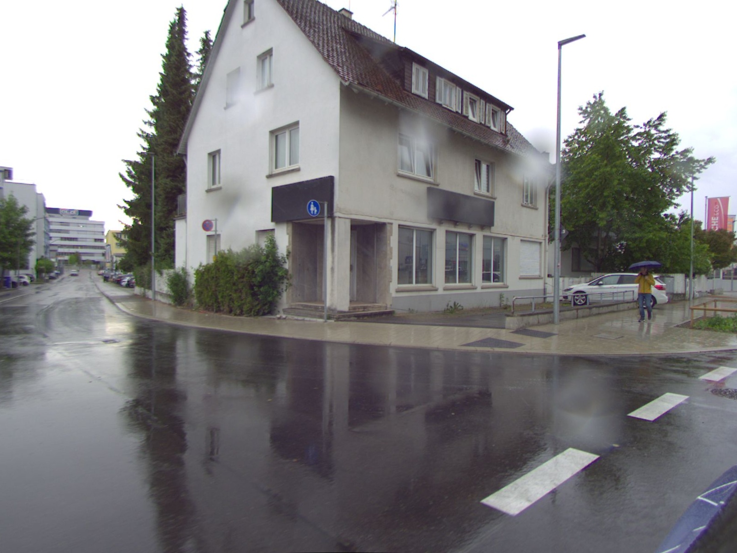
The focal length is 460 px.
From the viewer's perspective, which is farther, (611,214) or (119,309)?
(611,214)

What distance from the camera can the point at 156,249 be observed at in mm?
25810

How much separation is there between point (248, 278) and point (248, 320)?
50.7 inches

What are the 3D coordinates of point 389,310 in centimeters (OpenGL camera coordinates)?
(63, -99, -1401)

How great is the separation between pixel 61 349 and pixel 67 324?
5.08m

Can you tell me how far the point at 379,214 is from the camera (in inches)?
551

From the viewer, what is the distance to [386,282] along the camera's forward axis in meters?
14.3

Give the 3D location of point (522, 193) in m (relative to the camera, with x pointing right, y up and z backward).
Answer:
(6.92, 3.61, -21.05)

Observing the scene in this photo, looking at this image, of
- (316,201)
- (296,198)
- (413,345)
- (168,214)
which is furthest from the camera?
(168,214)

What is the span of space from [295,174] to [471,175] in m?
7.31

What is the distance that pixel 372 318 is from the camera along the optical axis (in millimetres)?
13021

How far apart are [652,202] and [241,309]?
24.1 metres

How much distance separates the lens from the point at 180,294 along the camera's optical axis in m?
18.8

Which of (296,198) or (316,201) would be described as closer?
(316,201)

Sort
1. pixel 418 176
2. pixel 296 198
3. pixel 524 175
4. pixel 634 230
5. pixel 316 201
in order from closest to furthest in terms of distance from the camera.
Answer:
1. pixel 316 201
2. pixel 296 198
3. pixel 418 176
4. pixel 524 175
5. pixel 634 230

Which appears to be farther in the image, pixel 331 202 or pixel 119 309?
pixel 119 309

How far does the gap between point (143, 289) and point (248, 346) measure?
759 inches

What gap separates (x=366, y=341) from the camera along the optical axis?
9.87m

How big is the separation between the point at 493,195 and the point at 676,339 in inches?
370

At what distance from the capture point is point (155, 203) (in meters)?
30.0

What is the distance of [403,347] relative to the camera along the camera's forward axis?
933cm

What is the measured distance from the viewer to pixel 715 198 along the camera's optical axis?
133 feet

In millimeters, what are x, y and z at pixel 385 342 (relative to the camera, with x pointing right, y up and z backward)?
(348, -1349, -9785)
